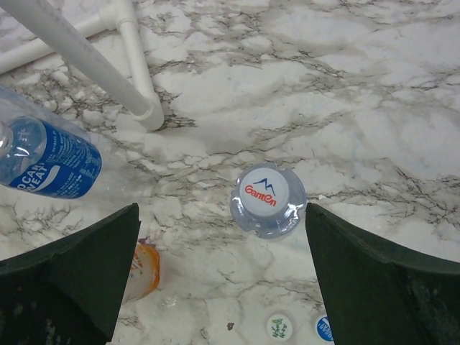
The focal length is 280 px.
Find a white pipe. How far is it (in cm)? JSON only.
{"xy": [36, 14], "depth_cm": 19.7}
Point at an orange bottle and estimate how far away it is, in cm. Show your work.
Location: (144, 272)
Edge pixels: (138, 299), (152, 245)
Apparent size = sqrt((152 - 138)^2 + (299 - 245)^2) = 56 px
Real size ≈ 6.2 cm
Distance = focal length * real size / apparent size = 280 * 6.2 / 56 = 31.0 cm
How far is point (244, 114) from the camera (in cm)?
38.4
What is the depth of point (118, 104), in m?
0.42
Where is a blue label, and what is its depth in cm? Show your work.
Location: (66, 172)
Edge pixels: (46, 195), (75, 135)
Apparent size = sqrt((75 - 46)^2 + (195 - 135)^2) = 67 px
Real size ≈ 6.2 cm
Distance = focal length * real size / apparent size = 280 * 6.2 / 67 = 25.9 cm
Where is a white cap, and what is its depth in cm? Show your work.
Location: (264, 188)
Edge pixels: (239, 192), (289, 192)
Apparent size = 289 - 239 = 50 px
Real size ≈ 3.1 cm
Distance = focal length * real size / apparent size = 280 * 3.1 / 50 = 17.4 cm
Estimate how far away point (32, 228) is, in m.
0.40
